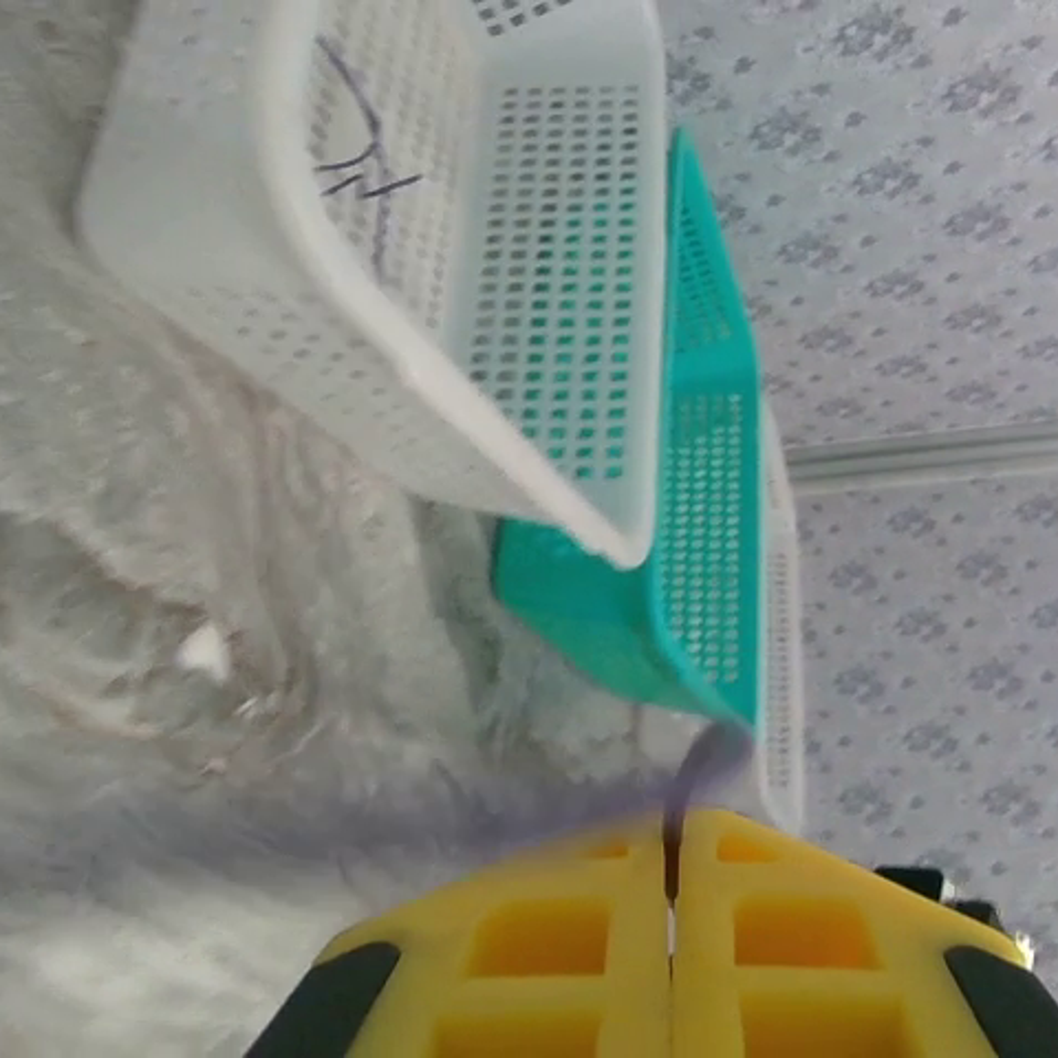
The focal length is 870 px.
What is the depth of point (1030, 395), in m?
0.857
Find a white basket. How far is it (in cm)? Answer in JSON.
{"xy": [393, 203], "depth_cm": 39.6}
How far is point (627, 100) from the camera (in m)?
0.487
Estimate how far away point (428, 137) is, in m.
0.433
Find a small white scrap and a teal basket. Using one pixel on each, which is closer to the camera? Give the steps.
Small white scrap: at (201, 651), depth ≈ 27.7 cm
Teal basket: at (638, 627), depth ≈ 42.0 cm
Comparison: 27.7 < 42.0
Closer to the camera: small white scrap
